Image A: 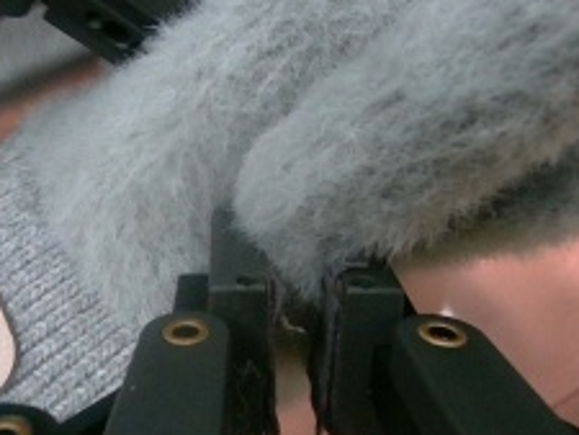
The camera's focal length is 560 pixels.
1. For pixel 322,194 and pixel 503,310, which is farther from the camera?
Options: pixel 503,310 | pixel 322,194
pixel 503,310
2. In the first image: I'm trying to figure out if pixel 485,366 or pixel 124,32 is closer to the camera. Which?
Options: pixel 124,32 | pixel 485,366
pixel 485,366
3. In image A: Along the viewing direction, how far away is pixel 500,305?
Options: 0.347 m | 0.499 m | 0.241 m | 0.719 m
0.241 m
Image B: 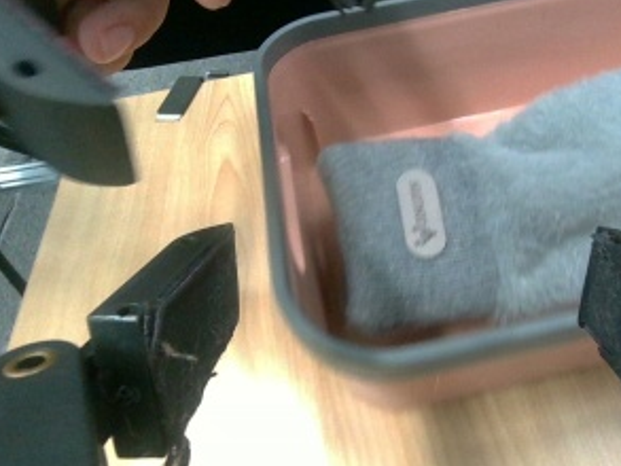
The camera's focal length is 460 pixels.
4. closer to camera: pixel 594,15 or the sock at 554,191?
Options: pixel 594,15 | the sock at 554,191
the sock at 554,191
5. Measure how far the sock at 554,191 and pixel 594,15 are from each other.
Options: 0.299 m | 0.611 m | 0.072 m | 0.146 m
0.146 m
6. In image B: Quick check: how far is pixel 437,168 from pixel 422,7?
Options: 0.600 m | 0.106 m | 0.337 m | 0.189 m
0.106 m
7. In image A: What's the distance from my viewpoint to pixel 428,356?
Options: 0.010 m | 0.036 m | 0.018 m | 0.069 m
0.069 m
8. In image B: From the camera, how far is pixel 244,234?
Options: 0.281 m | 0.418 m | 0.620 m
0.281 m
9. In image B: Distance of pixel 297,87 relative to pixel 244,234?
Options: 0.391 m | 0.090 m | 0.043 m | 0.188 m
0.090 m
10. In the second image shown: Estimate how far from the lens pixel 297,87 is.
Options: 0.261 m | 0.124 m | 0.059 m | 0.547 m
0.261 m
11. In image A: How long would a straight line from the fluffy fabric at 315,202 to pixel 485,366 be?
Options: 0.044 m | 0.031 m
0.031 m
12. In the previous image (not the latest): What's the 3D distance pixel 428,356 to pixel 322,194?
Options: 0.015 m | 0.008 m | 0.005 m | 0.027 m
0.027 m
